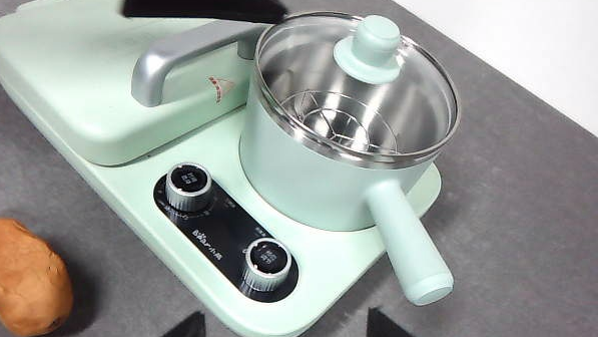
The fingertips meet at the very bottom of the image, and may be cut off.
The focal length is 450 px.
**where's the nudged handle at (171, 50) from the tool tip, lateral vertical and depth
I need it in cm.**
Left 8.5 cm; up 6.6 cm; forward 25.5 cm

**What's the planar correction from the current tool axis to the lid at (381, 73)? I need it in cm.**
Right 6.5 cm; up 5.1 cm

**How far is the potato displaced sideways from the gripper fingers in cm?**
Left 17.3 cm

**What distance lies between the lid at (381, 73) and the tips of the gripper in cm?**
23.7 cm

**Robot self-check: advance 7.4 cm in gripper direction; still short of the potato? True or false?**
True

